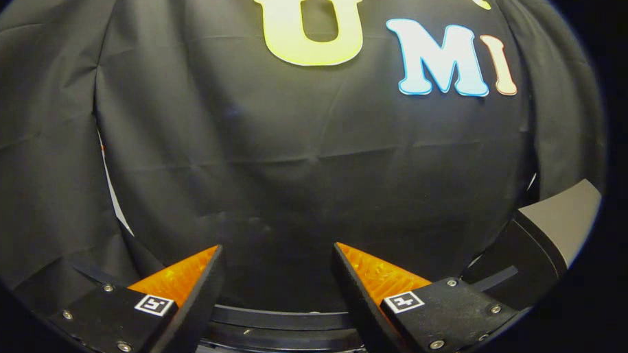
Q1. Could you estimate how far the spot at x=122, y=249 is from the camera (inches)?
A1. 16.4in

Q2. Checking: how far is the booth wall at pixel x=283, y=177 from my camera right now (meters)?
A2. 0.600m

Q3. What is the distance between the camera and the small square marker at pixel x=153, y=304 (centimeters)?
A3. 5.7cm

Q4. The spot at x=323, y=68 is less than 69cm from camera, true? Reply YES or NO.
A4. YES

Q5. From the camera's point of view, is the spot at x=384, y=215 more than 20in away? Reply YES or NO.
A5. YES

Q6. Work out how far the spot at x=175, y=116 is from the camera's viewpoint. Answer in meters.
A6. 0.470m

